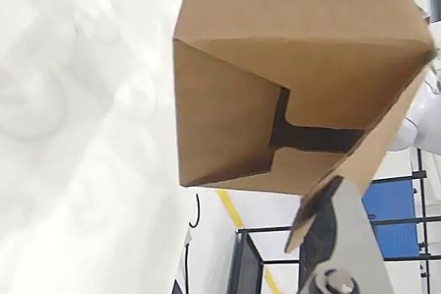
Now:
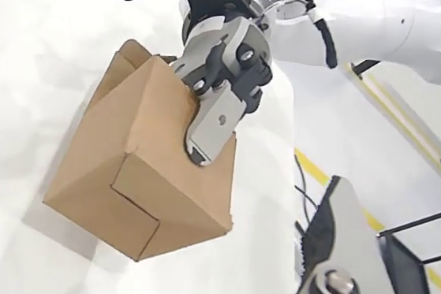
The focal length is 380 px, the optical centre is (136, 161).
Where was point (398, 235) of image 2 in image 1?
[252, 235]
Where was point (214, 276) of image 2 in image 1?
[110, 264]
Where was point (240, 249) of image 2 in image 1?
[139, 240]
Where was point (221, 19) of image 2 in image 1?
hidden
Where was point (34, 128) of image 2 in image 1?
out of view
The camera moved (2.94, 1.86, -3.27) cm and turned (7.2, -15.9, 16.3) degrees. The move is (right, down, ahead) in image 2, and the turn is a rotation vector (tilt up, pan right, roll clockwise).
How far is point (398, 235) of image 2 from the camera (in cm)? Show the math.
Match in image 1: (252, 235)
Lens distortion: too large to triangulate
Depth ≈ 211.5 cm
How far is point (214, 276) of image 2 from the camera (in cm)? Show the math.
Match in image 1: (110, 264)
Lens distortion: small
With the camera's turn undone = (110, 264) rotated by (-7.2, 15.9, -16.3) degrees = (257, 309)
Parallax in x = 257 − 214 = 43 px
Pixels from centre = 257 − 136 = 121 px
Depth = (focal length × move right − pixels from centre × move ahead) / parallax = (380 × 2.94 − 121 × (-3.27)) / 43 = (1117.2 − (-395.67)) / 43 = 1512.87 / 43 = 35.2 cm
